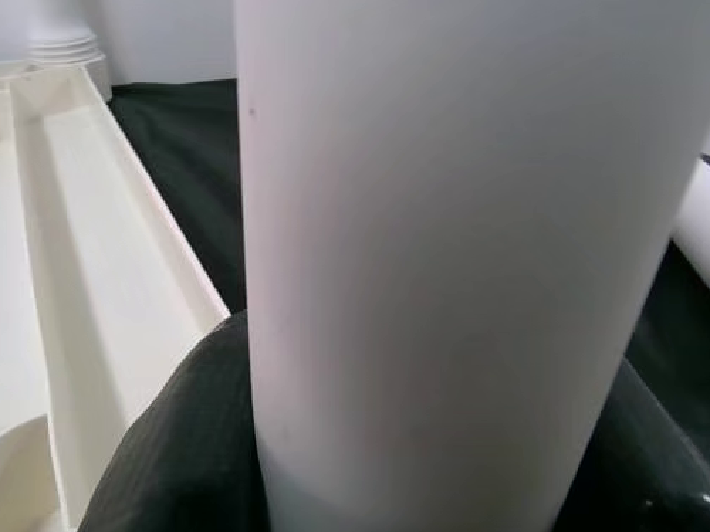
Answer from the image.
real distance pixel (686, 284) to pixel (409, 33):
30.0 cm.
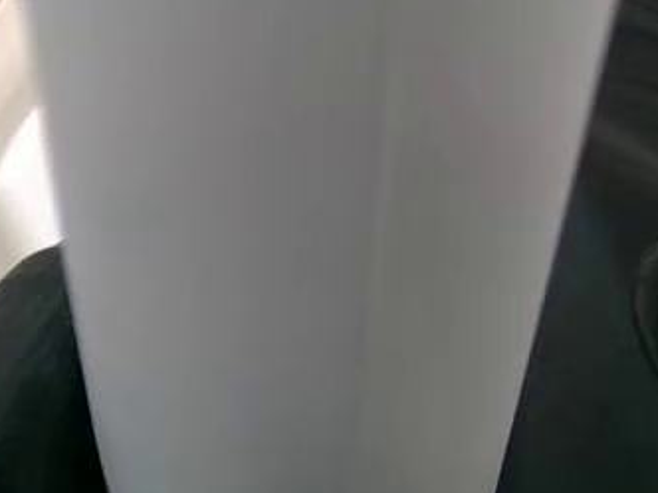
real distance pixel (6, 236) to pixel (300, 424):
22.9 cm.
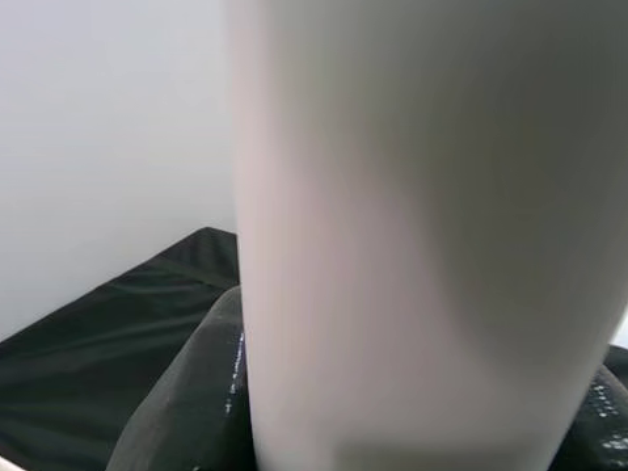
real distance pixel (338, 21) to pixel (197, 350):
4.3 cm.
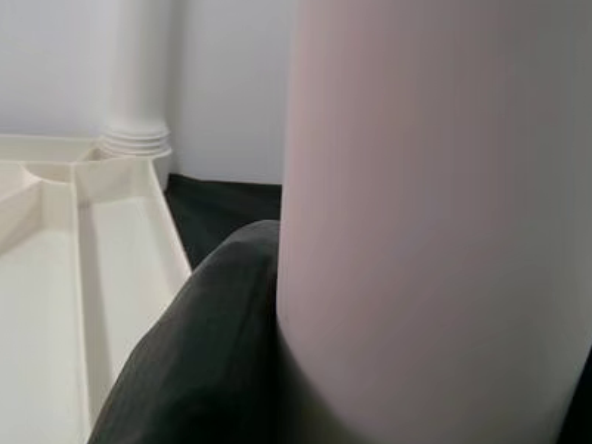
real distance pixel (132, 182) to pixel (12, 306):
17.7 cm.
